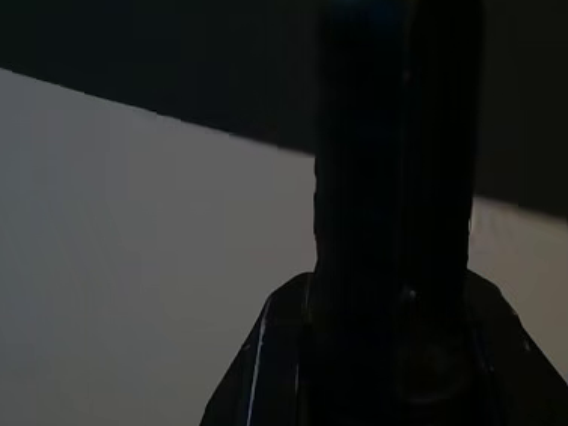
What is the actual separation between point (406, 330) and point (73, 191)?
380 millimetres

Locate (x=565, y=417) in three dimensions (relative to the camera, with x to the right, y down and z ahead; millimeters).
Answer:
(31, 23, 67)

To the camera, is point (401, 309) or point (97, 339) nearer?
point (401, 309)

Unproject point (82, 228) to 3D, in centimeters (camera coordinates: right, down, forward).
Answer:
(-13.5, 1.0, 42.3)

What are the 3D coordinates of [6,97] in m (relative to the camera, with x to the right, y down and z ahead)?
(-0.175, -0.074, 0.394)

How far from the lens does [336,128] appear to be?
65 millimetres

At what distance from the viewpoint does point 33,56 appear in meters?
0.381

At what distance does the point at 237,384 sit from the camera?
7.3 centimetres

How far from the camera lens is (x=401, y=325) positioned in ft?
0.223

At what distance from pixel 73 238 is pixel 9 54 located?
0.125 metres

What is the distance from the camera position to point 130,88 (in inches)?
14.88

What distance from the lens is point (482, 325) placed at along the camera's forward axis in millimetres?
79

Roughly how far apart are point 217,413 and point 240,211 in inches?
12.78

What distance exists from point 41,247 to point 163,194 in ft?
0.321

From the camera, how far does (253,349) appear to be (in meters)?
0.077

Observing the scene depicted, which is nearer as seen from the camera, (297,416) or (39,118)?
(297,416)

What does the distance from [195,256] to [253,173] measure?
7.3cm

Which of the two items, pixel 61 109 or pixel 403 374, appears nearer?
pixel 403 374

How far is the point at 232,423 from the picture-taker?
2.69 inches

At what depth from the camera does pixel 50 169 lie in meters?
0.410

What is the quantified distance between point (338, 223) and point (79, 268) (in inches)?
15.49
